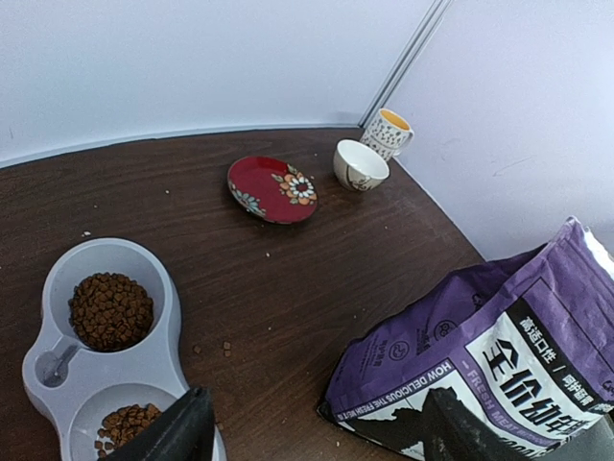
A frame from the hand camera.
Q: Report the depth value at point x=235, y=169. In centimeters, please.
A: That's 51.4 centimeters.
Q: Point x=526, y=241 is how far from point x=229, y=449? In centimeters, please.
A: Estimated: 76.5 centimeters.
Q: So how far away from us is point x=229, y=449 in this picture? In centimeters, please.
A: Depth: 27.1 centimeters.
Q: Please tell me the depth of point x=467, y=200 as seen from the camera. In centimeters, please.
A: About 78.3 centimeters.
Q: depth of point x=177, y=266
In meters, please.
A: Depth: 0.379 meters.
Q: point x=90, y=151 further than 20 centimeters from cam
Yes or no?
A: yes
